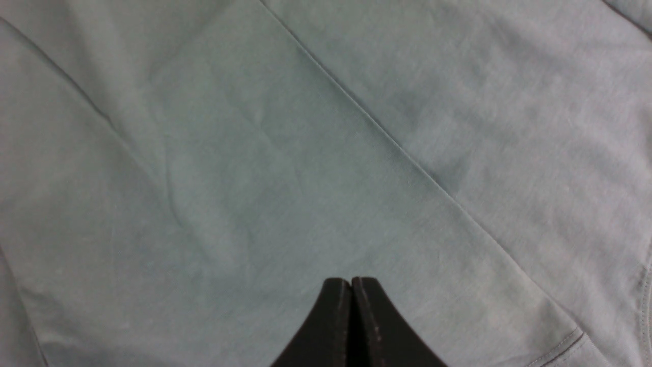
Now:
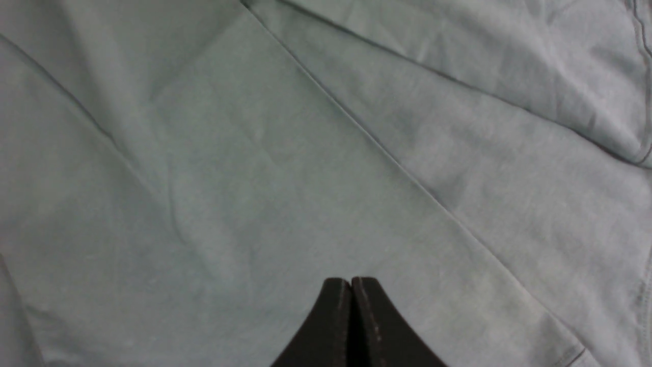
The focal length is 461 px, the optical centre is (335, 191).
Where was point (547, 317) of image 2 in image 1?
[546, 301]
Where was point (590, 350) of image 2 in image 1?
[589, 335]
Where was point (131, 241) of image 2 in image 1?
[128, 223]
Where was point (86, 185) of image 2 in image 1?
[82, 166]
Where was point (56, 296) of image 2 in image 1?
[53, 278]
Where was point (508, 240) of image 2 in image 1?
[509, 225]
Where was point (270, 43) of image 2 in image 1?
[270, 22]
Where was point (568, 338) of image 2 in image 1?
[567, 323]
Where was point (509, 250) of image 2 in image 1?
[510, 235]
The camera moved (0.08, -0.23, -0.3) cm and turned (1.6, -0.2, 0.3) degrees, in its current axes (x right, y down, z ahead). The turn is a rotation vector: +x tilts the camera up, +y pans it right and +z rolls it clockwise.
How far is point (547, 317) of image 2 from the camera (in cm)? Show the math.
In image 1: (546, 301)
Lens distortion: small
Without the rotation = (546, 301) rotated by (-1.6, 0.2, -0.3) degrees = (550, 314)
Shift in x = 550 - 547 = 3 px, too small to triangulate
Estimated depth ≈ 24.7 cm
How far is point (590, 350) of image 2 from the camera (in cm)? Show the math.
In image 1: (589, 335)
Lens distortion: small
Without the rotation = (589, 335) rotated by (-1.6, 0.2, -0.3) degrees = (594, 348)
Shift in x = 594 - 590 = 4 px, too small to triangulate
Estimated depth ≈ 24.8 cm
